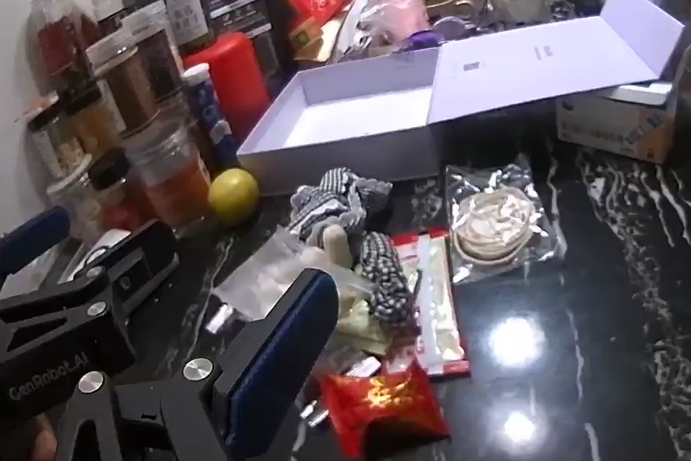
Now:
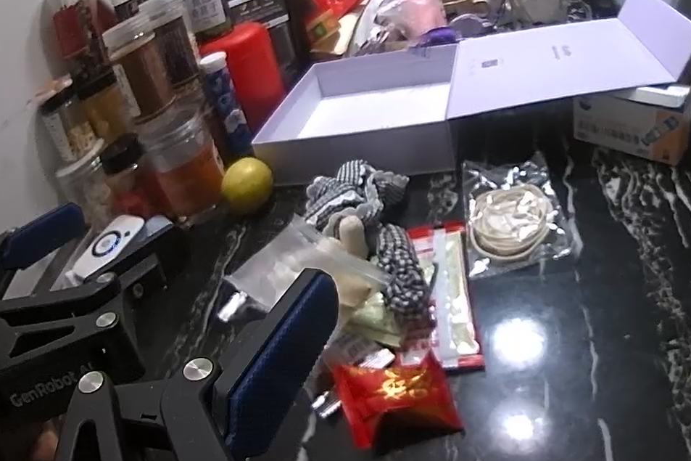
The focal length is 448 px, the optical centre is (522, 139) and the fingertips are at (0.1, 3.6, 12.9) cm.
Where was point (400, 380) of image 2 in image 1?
[385, 388]
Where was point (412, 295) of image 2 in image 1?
[395, 303]
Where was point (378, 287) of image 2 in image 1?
[362, 296]
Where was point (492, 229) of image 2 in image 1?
[476, 234]
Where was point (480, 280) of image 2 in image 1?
[464, 286]
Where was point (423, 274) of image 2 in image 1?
[406, 281]
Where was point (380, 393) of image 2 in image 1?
[366, 402]
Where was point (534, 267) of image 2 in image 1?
[518, 271]
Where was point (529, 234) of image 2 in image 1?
[513, 237]
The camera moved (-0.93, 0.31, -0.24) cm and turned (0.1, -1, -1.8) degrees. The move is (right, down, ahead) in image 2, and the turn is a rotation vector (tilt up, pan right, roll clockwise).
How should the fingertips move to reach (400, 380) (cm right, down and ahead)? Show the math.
Same point in image 1: (385, 388)
Lens distortion: too large to triangulate
Depth ≈ 22.3 cm
Right of the camera ≈ -7.0 cm
Down from the camera ≈ 13.8 cm
From the fingertips = (right, down, depth) - fingertips = (-7.0, 13.8, 22.3) - (0.1, 3.6, 12.9) = (-7.1, 10.2, 9.4) cm
Would closing now pinch that exact spot? no
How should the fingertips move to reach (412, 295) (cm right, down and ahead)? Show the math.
Same point in image 1: (395, 303)
Lens distortion: too large to triangulate
Depth ≈ 26.9 cm
Right of the camera ≈ -7.1 cm
Down from the camera ≈ 10.0 cm
From the fingertips = (right, down, depth) - fingertips = (-7.1, 10.0, 26.9) - (0.1, 3.6, 12.9) = (-7.2, 6.4, 14.0) cm
Would closing now pinch that exact spot? no
